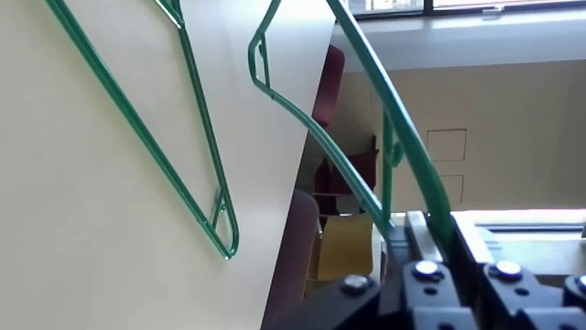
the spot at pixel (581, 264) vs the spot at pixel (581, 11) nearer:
the spot at pixel (581, 11)
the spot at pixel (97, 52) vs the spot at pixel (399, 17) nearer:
the spot at pixel (97, 52)
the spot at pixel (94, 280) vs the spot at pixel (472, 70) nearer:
the spot at pixel (94, 280)
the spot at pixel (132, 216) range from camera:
0.35 metres
